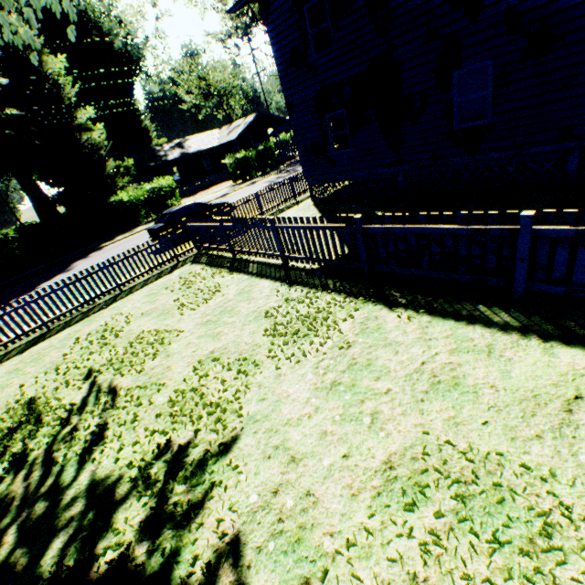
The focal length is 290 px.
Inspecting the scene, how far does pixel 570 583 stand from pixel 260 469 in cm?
288

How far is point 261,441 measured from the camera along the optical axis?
156 inches

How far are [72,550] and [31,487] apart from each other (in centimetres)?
165

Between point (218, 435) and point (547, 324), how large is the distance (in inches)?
200

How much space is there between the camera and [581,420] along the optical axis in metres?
3.10

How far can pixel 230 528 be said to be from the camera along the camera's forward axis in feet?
10.4

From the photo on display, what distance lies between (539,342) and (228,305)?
631cm

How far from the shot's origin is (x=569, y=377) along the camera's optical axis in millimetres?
3537

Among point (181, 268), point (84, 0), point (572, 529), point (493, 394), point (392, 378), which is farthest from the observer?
point (84, 0)

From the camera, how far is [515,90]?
808 cm

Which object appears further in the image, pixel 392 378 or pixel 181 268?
pixel 181 268

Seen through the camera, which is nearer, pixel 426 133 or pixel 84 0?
pixel 426 133

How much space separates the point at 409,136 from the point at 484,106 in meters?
10.0

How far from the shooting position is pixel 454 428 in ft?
11.2

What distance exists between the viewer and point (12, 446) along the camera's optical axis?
5.23m

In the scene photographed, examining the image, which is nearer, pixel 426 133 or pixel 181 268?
pixel 426 133

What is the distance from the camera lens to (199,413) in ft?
15.4

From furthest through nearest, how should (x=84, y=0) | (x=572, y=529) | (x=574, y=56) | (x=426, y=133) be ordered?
1. (x=84, y=0)
2. (x=426, y=133)
3. (x=574, y=56)
4. (x=572, y=529)

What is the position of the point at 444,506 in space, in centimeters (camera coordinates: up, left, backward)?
(-205, -146, -280)

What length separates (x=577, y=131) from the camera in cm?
769

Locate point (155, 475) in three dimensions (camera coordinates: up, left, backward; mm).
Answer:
(-2482, 1851, -3961)

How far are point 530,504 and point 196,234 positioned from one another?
41.0ft

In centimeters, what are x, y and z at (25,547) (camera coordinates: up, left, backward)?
(-316, 330, -361)
